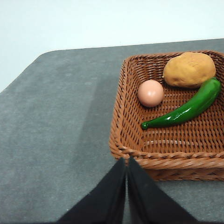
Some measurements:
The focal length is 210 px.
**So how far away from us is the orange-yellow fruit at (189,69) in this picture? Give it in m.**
0.363m

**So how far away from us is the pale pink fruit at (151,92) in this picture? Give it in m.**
0.337m

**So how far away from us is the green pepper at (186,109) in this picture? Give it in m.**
0.310m

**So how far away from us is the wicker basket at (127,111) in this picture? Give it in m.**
0.286m

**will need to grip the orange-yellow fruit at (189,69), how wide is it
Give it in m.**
0.064m

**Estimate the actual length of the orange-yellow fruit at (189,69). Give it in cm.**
9.1cm

